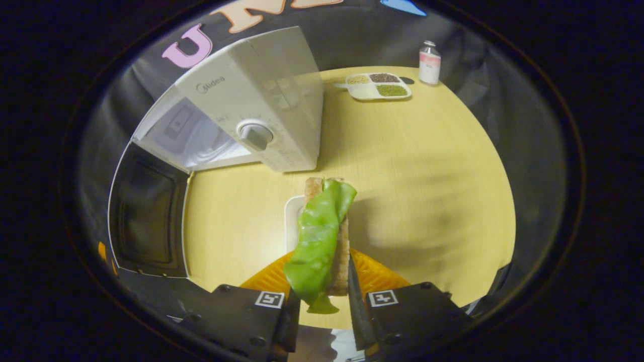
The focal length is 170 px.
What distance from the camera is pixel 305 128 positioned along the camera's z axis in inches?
8.17

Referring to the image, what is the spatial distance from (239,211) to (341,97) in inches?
14.26

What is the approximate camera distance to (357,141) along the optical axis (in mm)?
265

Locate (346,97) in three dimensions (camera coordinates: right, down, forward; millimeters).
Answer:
(58, -229, 322)

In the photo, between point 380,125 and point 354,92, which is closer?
point 380,125

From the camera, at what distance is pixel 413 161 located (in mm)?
222

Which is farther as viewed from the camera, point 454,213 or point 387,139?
point 387,139

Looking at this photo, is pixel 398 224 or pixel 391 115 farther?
pixel 391 115

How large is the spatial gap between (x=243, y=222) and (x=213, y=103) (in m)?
0.233

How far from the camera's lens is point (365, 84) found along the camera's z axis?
1.043 ft

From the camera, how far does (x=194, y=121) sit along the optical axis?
352 mm

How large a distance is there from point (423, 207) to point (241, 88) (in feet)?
0.867

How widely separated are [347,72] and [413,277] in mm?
592

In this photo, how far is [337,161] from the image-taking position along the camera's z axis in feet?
0.850

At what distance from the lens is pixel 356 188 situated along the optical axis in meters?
0.231

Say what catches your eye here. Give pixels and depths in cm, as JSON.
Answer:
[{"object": "microwave", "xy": [251, 101], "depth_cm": 11.8}, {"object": "sandwich", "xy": [324, 236], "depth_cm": 9.5}, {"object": "plate", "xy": [292, 221], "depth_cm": 21.0}]

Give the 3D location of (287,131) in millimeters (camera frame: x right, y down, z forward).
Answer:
(-38, -66, 166)

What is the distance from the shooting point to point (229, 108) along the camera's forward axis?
0.122 meters
